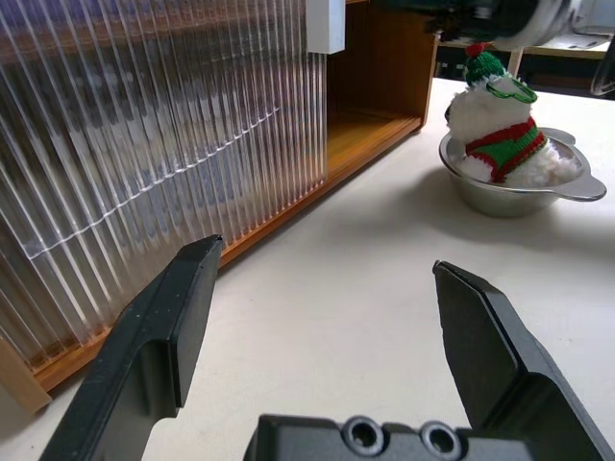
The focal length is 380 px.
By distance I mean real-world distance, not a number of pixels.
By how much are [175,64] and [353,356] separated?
188 mm

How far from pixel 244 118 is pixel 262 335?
14.0 cm

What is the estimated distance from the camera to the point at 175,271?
3.23 inches

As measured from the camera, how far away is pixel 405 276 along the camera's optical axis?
10.83 inches

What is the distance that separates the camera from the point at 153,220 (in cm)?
22.1

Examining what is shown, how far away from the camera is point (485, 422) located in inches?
3.11

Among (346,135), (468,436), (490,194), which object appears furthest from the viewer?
(346,135)

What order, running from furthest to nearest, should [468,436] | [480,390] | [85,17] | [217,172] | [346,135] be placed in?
[346,135] → [217,172] → [85,17] → [480,390] → [468,436]

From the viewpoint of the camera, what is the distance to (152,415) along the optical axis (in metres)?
0.073

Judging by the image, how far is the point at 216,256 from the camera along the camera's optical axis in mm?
102

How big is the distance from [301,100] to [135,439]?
0.260 metres

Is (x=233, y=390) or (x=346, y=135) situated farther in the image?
(x=346, y=135)

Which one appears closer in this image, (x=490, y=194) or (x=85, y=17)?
(x=85, y=17)

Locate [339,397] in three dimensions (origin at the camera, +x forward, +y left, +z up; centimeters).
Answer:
(19.7, -1.7, -8.7)

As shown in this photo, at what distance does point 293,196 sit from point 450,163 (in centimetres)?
14.5

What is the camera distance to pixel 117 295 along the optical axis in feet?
0.712

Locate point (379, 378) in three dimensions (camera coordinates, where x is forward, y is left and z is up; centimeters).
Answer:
(20.6, -3.9, -8.1)

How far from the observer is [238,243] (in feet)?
0.920

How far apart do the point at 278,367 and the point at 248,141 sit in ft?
0.485

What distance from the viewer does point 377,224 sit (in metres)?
0.331

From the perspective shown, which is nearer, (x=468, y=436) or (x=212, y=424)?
(x=468, y=436)

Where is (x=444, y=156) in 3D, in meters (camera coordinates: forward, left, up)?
(0.350, -0.127, 0.070)

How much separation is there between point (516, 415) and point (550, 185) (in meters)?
0.295
